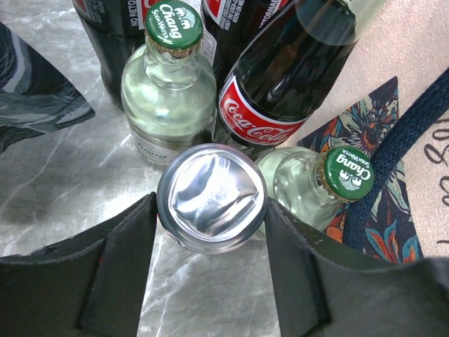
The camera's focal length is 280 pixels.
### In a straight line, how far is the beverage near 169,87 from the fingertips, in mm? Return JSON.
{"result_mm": 70}

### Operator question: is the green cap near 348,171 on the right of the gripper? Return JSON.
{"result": true}

